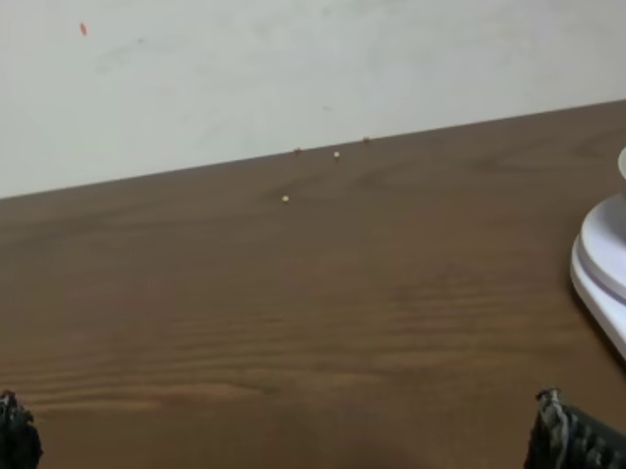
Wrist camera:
Q1. depth check: pixel 9,429 beyond pixel 95,208? Yes or no?
A1. no

Q2. Pixel 98,54 is how far from the camera?
A2. ~21.5 inches

Q3. quick q: pixel 78,37 under 51 inches from the cam? Yes or no?
A3. yes

